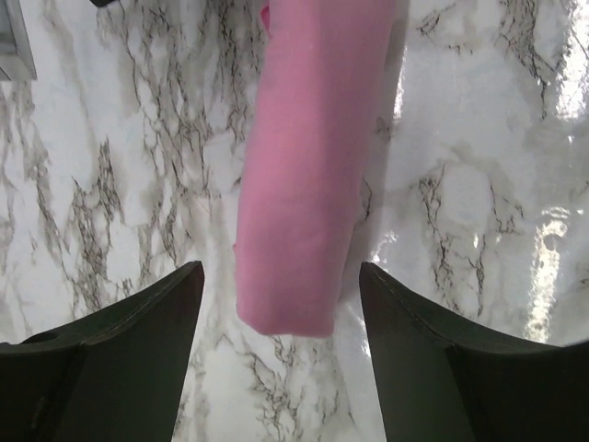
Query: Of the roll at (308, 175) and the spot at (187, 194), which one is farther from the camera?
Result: The spot at (187, 194)
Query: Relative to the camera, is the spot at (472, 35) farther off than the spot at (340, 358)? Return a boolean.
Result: False
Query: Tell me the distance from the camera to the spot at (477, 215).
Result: 0.204 meters
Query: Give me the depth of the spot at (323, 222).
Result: 0.177 meters
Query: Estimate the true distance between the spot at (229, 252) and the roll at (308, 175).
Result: 0.123 meters
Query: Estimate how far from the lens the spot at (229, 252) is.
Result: 0.272 meters
